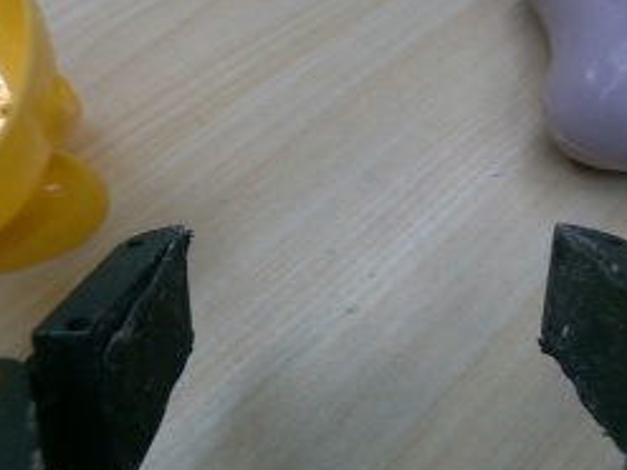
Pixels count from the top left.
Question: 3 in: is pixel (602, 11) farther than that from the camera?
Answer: yes

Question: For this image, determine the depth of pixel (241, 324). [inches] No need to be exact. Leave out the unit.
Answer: 5

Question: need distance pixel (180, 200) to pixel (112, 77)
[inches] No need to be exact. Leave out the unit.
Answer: 2

